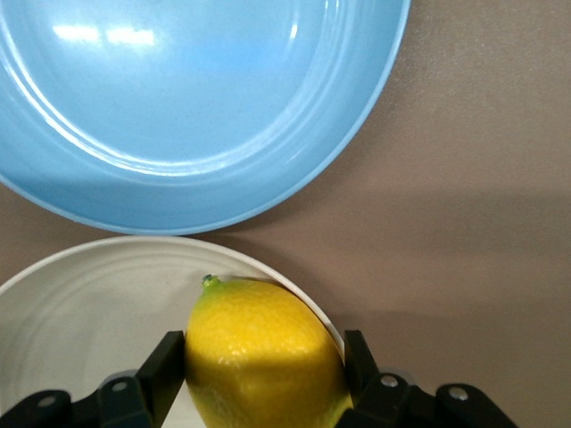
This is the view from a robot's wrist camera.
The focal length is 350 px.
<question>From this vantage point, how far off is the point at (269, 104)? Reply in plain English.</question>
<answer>Along the camera's viewing axis, the point at (269, 104) is 5.9 inches out.</answer>
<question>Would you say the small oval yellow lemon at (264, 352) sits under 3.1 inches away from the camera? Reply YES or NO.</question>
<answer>NO</answer>
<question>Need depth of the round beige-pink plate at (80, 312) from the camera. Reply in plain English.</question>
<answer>The range from the camera to the round beige-pink plate at (80, 312) is 6.6 inches.</answer>
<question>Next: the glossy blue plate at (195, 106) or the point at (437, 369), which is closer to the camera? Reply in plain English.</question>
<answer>Of the glossy blue plate at (195, 106) and the point at (437, 369), the shallower in depth is the glossy blue plate at (195, 106).</answer>
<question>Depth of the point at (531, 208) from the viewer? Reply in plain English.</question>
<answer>The point at (531, 208) appears at a camera distance of 6.5 inches.</answer>
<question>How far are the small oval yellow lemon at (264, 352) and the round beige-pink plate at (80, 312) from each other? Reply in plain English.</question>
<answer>The vector from the small oval yellow lemon at (264, 352) to the round beige-pink plate at (80, 312) has a length of 4.1 inches.</answer>
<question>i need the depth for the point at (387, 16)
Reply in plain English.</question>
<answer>Relative to the camera, the point at (387, 16) sits at a depth of 5.2 inches.</answer>
